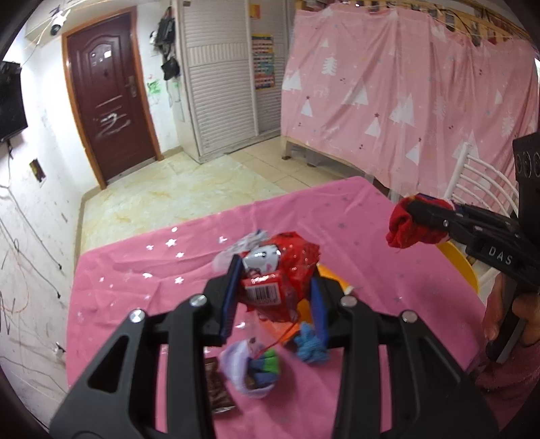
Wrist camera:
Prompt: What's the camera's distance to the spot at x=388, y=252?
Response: Roughly 0.260 meters.

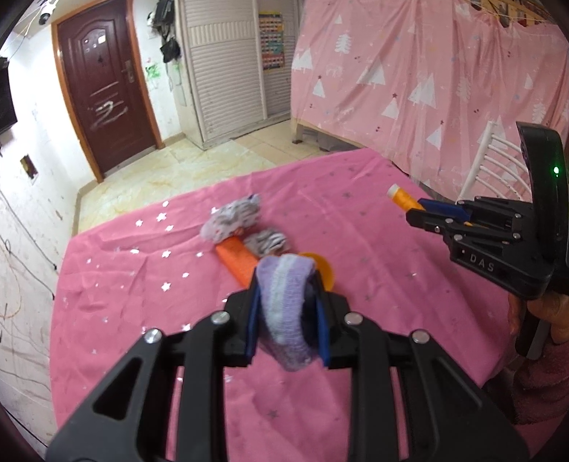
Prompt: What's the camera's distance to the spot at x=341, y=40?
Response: Roughly 1.106 meters.

